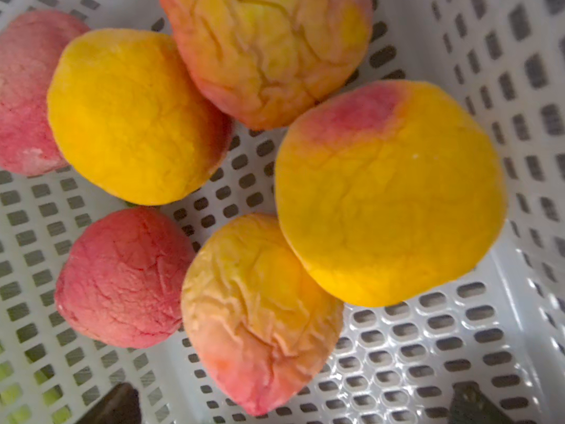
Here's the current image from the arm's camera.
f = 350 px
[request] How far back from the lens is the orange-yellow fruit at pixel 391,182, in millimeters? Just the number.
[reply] 87
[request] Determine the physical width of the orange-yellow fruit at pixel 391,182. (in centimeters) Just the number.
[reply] 6.3
